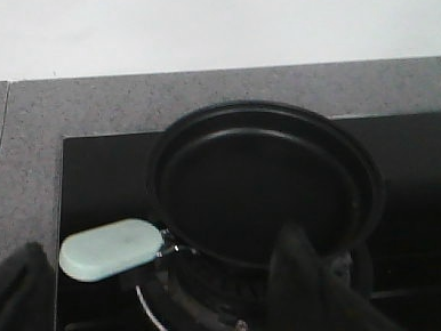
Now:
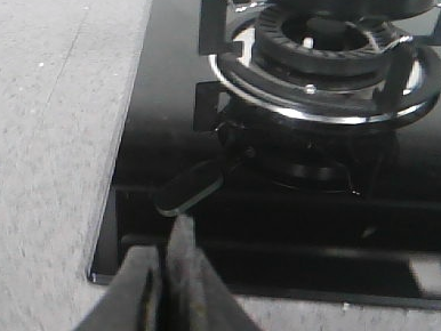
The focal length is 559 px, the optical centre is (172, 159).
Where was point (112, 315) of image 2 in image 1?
on the gripper
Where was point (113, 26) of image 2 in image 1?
[23, 225]
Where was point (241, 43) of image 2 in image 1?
[164, 272]
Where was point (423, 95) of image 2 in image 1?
hidden
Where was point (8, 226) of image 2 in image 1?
out of view
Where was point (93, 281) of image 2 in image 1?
out of view
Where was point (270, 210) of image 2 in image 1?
out of view
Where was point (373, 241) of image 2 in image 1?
out of view
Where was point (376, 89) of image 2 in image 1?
out of view
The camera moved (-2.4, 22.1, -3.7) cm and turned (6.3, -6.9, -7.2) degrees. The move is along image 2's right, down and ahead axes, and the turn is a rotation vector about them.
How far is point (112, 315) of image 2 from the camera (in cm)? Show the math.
In image 1: it moves with the camera, so can't triangulate
Depth ≈ 9.2 cm
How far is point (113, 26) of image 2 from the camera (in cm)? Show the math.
In image 1: (23, 225)
Lens distortion: small
Corrected for the turn = (23, 225) rotated by (-6.3, 6.9, 7.2) degrees = (80, 271)
Shift in y = 271 - 26 = 245 px
Pixels from centre = 271 - 159 = 112 px
Depth = (focal length * move down - pixels from centre * move ahead) / shift = (559 * 22.1 - 112 * (-3.7)) / 245 = (12353.9 - (-414.4)) / 245 = 12768.3 / 245 = 52.1 cm
